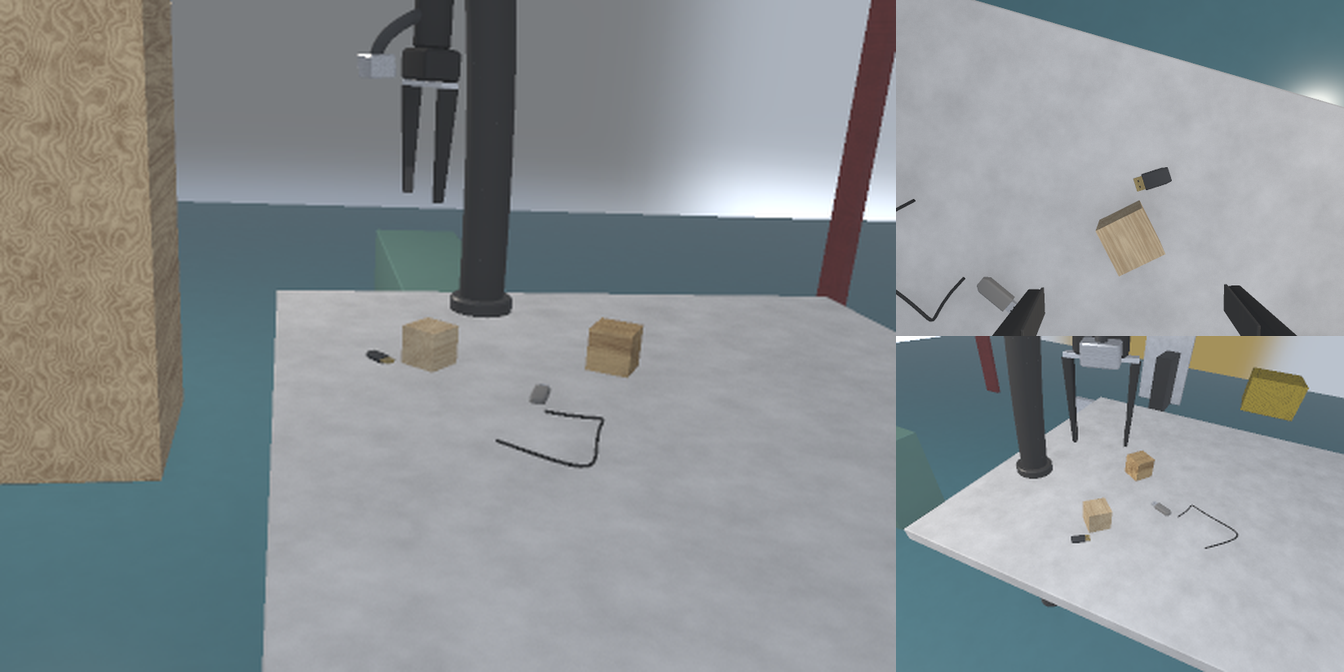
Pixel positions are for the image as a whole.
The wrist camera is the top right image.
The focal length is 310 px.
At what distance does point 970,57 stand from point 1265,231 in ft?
1.16

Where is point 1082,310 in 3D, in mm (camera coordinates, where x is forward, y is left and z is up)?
(332, 40, -153)

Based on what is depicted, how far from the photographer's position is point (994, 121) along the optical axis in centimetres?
32.3

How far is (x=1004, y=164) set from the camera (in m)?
0.33

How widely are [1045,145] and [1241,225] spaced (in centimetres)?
21.9

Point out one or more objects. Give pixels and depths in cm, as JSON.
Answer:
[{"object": "cube", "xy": [1129, 238], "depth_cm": 28.0}, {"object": "USB stick", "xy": [996, 294], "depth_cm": 32.2}, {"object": "plug", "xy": [1152, 179], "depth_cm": 31.6}]

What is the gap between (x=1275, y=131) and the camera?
1.055 feet

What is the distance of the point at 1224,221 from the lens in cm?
32.6

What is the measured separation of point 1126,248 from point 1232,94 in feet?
0.61

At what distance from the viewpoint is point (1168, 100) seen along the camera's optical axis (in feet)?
1.05

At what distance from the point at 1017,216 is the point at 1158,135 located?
17.0 cm

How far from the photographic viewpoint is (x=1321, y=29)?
93.1 centimetres

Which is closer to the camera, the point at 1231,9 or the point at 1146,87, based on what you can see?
the point at 1146,87

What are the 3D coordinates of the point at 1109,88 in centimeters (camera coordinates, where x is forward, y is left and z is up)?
(32.1, 1.1, 8.1)

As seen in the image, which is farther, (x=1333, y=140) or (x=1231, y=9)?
(x=1231, y=9)

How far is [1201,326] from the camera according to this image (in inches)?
13.07

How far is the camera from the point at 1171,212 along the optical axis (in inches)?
12.85
